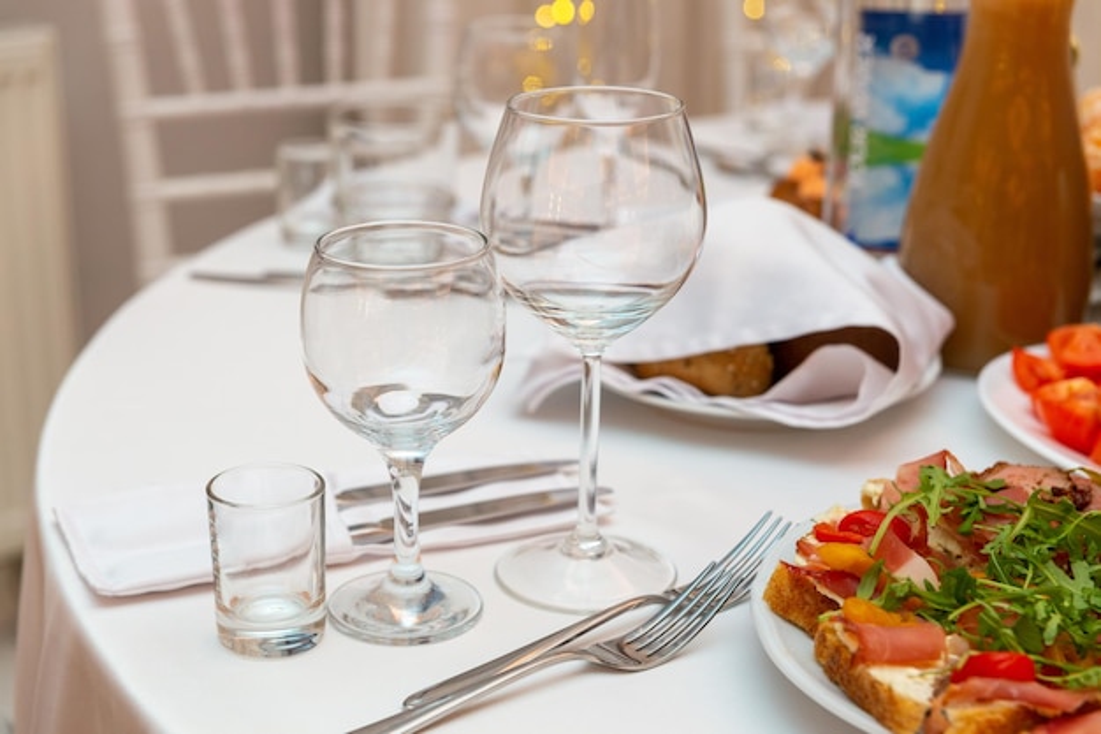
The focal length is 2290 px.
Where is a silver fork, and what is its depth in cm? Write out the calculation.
Position in the image: (583, 627)
Edge pixels: (403, 704), (790, 525)
Size in the image = √((790 - 403)² + (704 - 525)²) = 426 px
Real size ≈ 16.3 cm
Depth = focal length · real size / size in the image = 2290 · 16.3 / 426 = 87.6 cm
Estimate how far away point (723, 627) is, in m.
0.83
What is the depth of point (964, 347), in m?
1.10
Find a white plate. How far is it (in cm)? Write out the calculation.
Position in the image: (734, 411)
Edge pixels: (607, 389), (938, 375)
Size in the image = √((938 - 607)² + (389 - 375)²) = 331 px
Real size ≈ 14.4 cm
Depth = focal length · real size / size in the image = 2290 · 14.4 / 331 = 99.6 cm
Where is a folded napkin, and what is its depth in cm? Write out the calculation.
Position in the image: (182, 530)
Edge pixels: (65, 541), (609, 504)
Size in the image = √((609 - 65)² + (541 - 504)²) = 545 px
Real size ≈ 20.7 cm
Depth = focal length · real size / size in the image = 2290 · 20.7 / 545 = 87.0 cm
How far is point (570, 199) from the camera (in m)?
0.85
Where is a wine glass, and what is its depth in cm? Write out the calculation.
Position in the image: (591, 280)
Edge pixels: (581, 608), (598, 87)
Size in the image = √((598 - 581)² + (608 - 87)²) = 521 px
Real size ≈ 19.3 cm
Depth = focal length · real size / size in the image = 2290 · 19.3 / 521 = 84.8 cm
